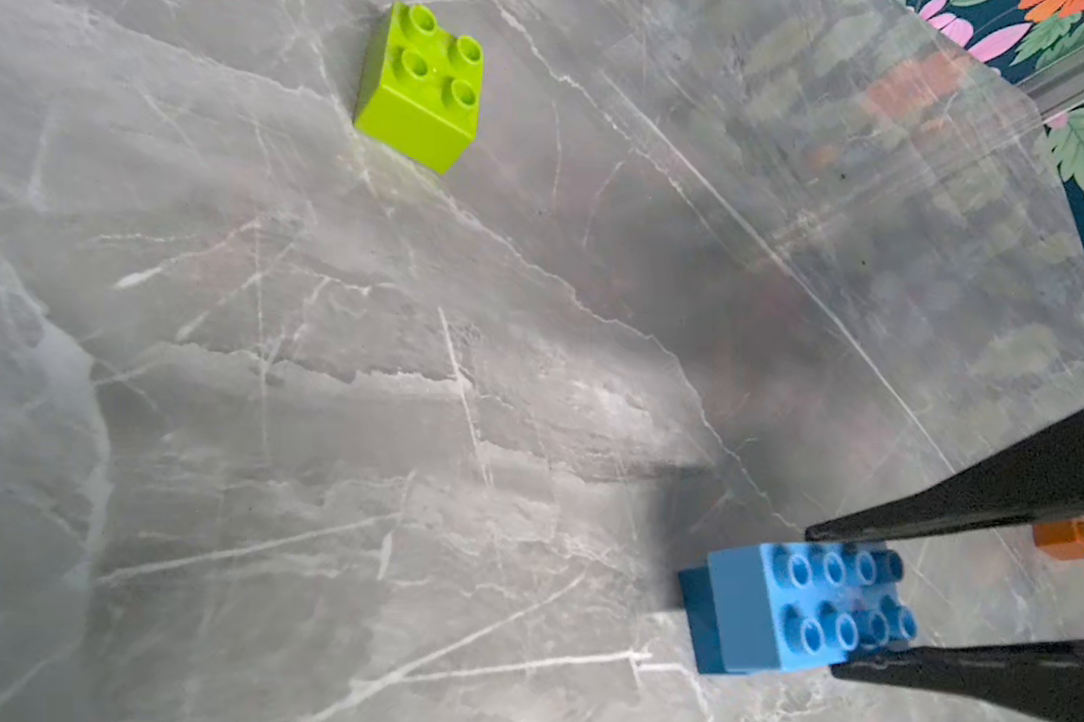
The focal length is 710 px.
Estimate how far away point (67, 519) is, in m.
0.144
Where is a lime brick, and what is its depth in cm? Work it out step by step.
Pixel: (421, 64)
Edge pixels: (391, 147), (452, 33)
Apparent size = √((452 - 391)² + (147 - 33)²) = 129 px
True size ≈ 3.8 cm
Depth = focal length · true size / apparent size = 710 · 3.8 / 129 = 20.9 cm
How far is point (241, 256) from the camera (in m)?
0.180
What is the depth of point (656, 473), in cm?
24.2
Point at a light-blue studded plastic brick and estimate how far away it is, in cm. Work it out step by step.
Pixel: (787, 608)
Edge pixels: (691, 621), (897, 590)
Apparent size = √((897 - 691)² + (621 - 590)²) = 208 px
True size ≈ 6.1 cm
Depth = focal length · true size / apparent size = 710 · 6.1 / 208 = 20.8 cm
